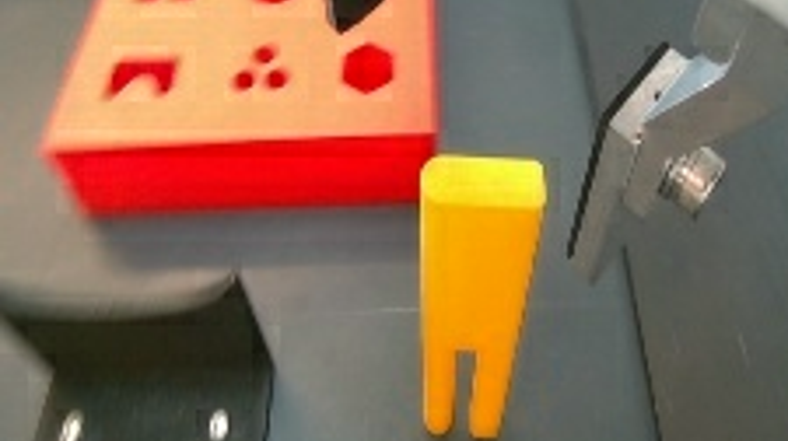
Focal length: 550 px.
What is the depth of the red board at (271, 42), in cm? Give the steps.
Real span ~ 22.9 cm
Opposite edges: (82, 42), (432, 42)
Apparent span = 432 - 82 = 350 px
Distance = focal length * real span / apparent span = 550 * 22.9 / 350 = 36.0 cm
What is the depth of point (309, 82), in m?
0.34
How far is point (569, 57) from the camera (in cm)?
42.7
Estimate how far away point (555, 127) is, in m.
0.39
